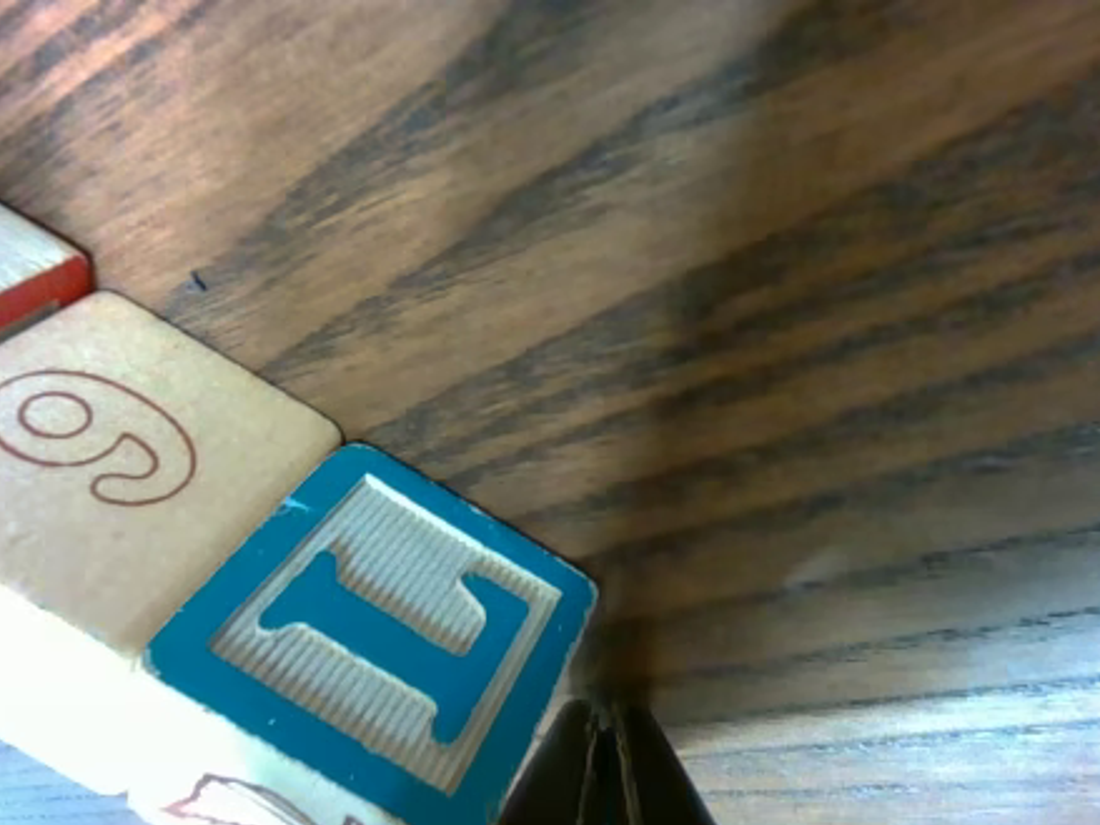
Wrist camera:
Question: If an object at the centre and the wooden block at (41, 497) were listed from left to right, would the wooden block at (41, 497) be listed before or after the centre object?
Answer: before

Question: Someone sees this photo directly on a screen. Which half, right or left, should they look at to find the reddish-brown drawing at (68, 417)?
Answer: left

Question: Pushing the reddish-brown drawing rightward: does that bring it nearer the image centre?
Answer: yes

